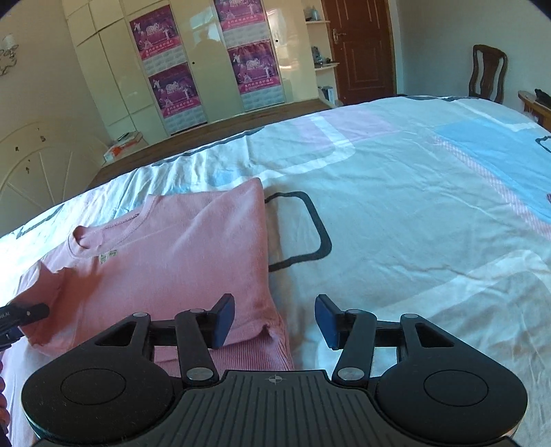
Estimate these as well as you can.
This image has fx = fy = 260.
camera-nearest of the brown door located at (358, 48) and the point at (307, 260): the point at (307, 260)
point-to-point distance the point at (294, 133)–the bed sheet located at (413, 213): 267 mm
farthest of the sweater located at (179, 254) and the point at (294, 133): the point at (294, 133)
the point at (338, 280) observed depth: 206 mm
range the brown door located at (358, 48) to the sweater located at (179, 254): 3151 mm
